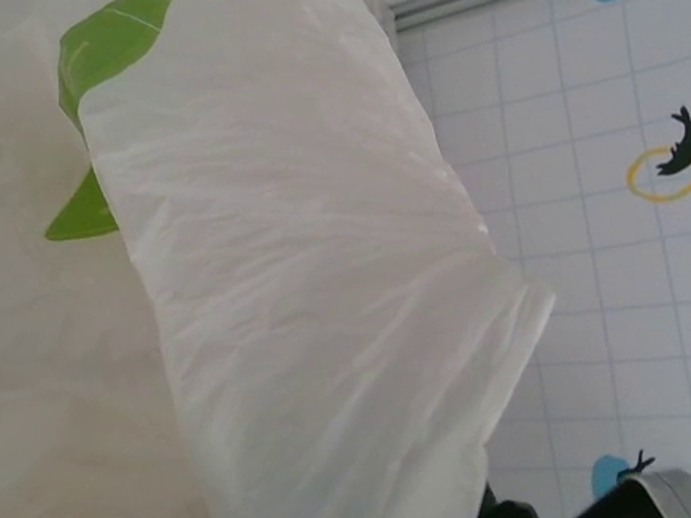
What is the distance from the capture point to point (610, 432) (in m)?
0.794

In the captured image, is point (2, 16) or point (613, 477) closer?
point (2, 16)

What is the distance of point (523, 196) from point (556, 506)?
1.313 ft

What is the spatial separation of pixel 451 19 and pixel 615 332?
47.7cm

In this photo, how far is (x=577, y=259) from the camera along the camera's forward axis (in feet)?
2.662

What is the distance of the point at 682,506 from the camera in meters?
0.196

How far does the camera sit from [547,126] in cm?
83.3

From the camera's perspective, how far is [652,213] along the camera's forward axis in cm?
78.5

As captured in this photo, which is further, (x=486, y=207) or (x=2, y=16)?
(x=486, y=207)

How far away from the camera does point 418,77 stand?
90.2 cm

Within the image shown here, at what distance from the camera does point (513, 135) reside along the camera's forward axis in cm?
84.8

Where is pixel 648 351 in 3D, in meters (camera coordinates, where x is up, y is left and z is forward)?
(-0.113, -0.368, 0.781)

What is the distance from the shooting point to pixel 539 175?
0.833 metres

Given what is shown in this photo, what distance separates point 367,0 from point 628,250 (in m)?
0.450

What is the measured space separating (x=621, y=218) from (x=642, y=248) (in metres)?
0.044

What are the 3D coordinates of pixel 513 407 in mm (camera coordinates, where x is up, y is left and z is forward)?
(-194, -219, 833)
